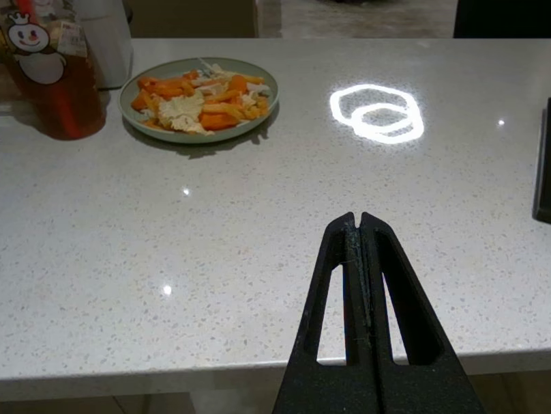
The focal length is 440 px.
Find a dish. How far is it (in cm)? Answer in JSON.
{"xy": [187, 108], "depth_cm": 50.5}
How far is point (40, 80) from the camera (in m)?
0.48
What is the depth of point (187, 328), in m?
0.37
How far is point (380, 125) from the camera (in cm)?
58.3
